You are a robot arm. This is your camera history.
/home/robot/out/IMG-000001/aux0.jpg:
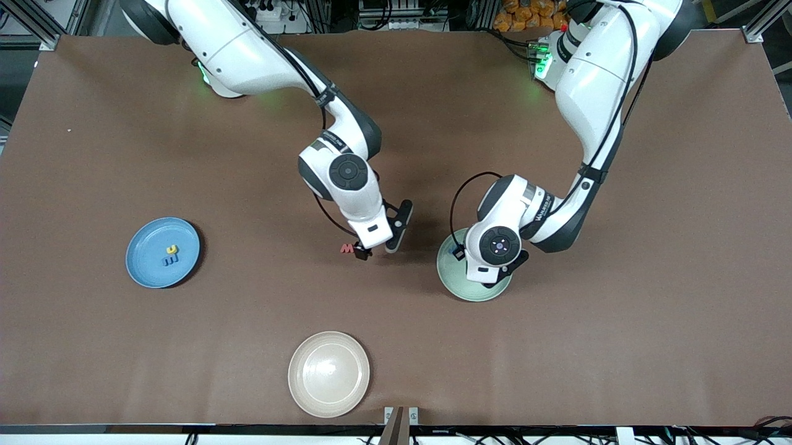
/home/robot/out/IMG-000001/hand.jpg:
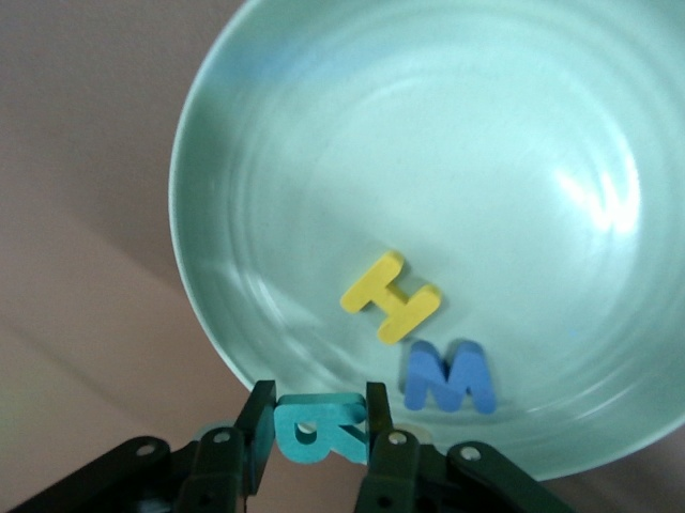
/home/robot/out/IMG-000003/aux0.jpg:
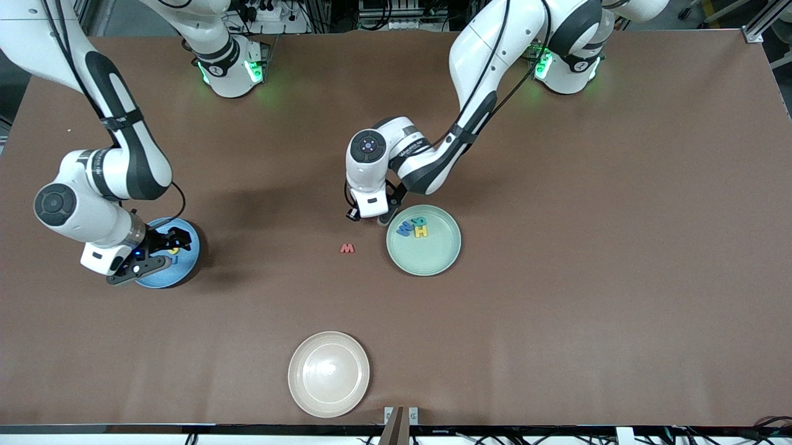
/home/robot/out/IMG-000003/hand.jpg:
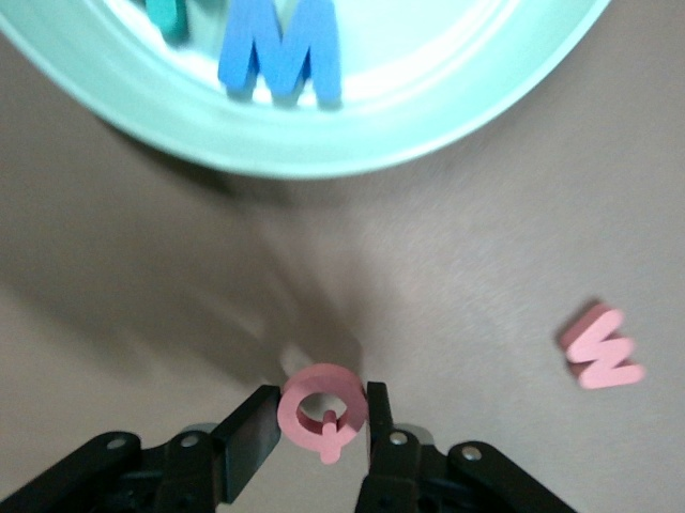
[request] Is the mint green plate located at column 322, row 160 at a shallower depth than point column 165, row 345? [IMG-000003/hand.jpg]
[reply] Yes
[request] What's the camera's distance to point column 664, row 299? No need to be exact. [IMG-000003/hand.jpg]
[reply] Looks like 166 mm.
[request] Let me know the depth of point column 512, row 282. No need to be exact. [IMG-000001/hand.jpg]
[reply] The depth is 159 mm.
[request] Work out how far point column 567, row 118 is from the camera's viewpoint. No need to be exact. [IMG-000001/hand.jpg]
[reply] Its depth is about 134 mm.
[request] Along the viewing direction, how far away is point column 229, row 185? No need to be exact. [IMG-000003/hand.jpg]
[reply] I'd say 149 mm.
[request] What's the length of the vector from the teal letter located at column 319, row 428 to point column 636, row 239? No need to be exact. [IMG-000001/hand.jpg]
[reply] Looks like 127 mm.
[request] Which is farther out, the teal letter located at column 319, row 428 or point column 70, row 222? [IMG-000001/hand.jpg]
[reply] Point column 70, row 222 is further away.
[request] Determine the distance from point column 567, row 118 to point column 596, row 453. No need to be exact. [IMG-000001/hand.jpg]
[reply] About 121 mm, straight-line.
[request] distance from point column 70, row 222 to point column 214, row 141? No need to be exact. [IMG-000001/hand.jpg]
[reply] 108 mm
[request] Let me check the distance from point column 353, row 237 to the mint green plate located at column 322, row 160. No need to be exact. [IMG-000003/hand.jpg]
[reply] roughly 38 mm
